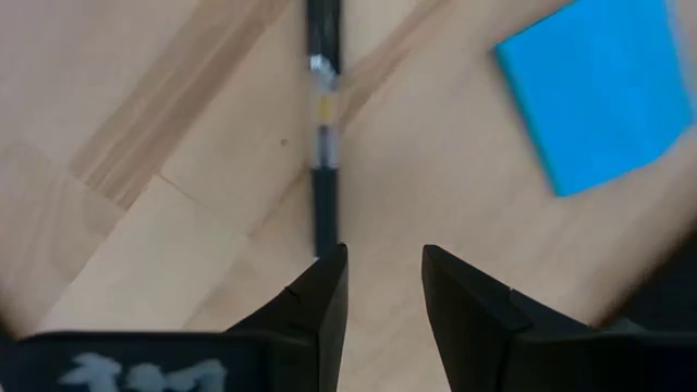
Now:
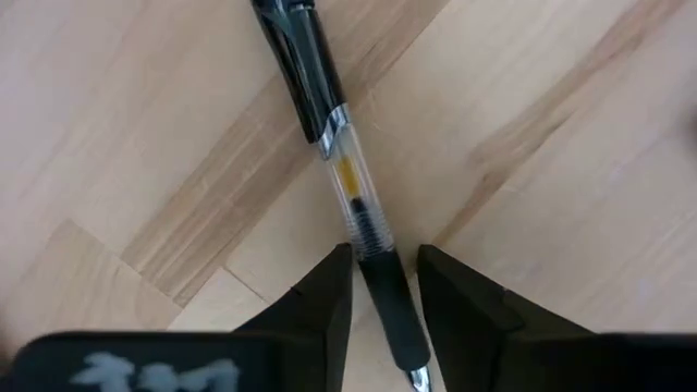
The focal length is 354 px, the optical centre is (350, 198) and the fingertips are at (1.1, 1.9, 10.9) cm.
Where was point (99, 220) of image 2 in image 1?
[46, 138]
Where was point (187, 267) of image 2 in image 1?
[129, 173]
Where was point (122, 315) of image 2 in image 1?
[71, 220]
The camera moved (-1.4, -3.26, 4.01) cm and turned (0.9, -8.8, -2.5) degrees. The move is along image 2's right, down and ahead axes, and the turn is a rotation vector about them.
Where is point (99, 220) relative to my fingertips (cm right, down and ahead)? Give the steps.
In image 1: (46, 138)
Lens distortion: small
Corrected for the turn = (46, 138) rotated by (-0.9, 8.8, 2.5) degrees = (133, 139)
Disparity in y = 139 - 220 = -81 px
Pixels from centre = 139 - 198 = -59 px
Depth = (focal length × move down - pixels from centre × move ahead) / disparity = (354 × (-3.26) - (-59) × 4.01) / (-81) = (-1154.04 - (-236.59)) / (-81) = -917.45 / (-81) = 11.3 cm
Right of the camera = (x - centre x) × depth / focal length = (99 - 350) × 11.3 / 354 = -8.0 cm
Down from the camera = (y - centre y) × depth / focal length = (220 - 198) × 11.3 / 354 = 0.7 cm
Offset = (right, down, depth) - fingertips = (-8.0, 0.7, 11.3) - (1.1, 1.9, 10.9) = (-9.1, -1.2, 0.4) cm
Would the fingertips close on that exact spot? no
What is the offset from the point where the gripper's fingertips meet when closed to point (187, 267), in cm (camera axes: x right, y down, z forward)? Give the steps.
In image 1: (129, 173)
Lens distortion: small
Corrected for the turn = (129, 173) rotated by (-0.9, 8.8, 2.5) degrees = (200, 173)
Disparity in y = 173 - 267 = -94 px
Pixels from centre = 173 - 198 = -25 px
Depth = (focal length × move down - pixels from centre × move ahead) / disparity = (354 × (-3.26) - (-25) × 4.01) / (-94) = (-1154.04 - (-100.25)) / (-94) = -1053.79 / (-94) = 11.2 cm
Right of the camera = (x - centre x) × depth / focal length = (187 - 350) × 11.2 / 354 = -5.2 cm
Down from the camera = (y - centre y) × depth / focal length = (267 - 198) × 11.2 / 354 = 2.2 cm
Offset = (right, down, depth) - fingertips = (-5.2, 2.2, 11.2) - (1.1, 1.9, 10.9) = (-6.3, 0.3, 0.3) cm
Would the fingertips close on that exact spot? no
